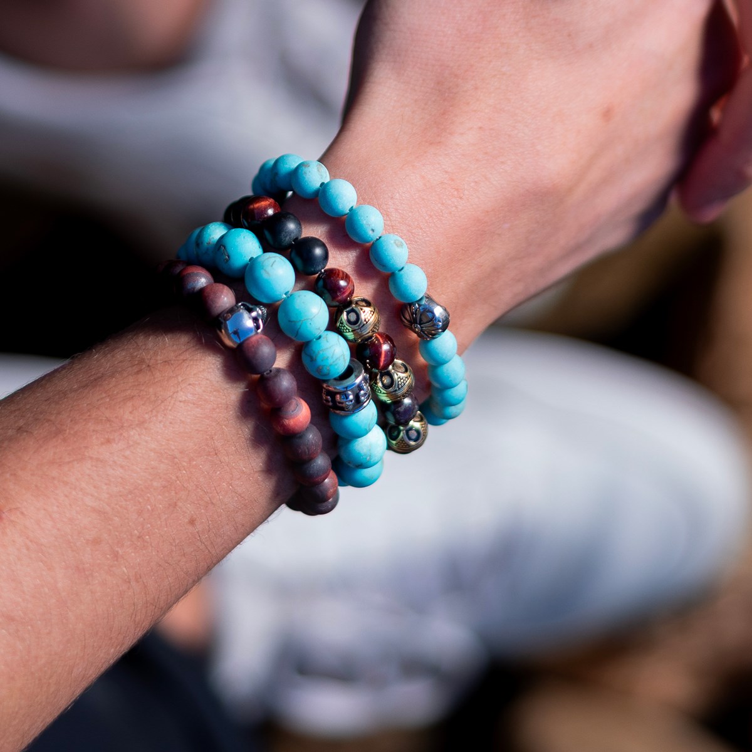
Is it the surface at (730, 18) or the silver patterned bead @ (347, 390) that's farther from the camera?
the surface at (730, 18)
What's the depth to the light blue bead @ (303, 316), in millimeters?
214 mm
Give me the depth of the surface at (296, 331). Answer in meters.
0.216 m
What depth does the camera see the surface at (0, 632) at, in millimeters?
191 mm
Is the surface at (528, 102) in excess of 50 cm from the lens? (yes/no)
no
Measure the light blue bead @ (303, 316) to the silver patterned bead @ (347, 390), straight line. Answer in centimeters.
1.7 cm
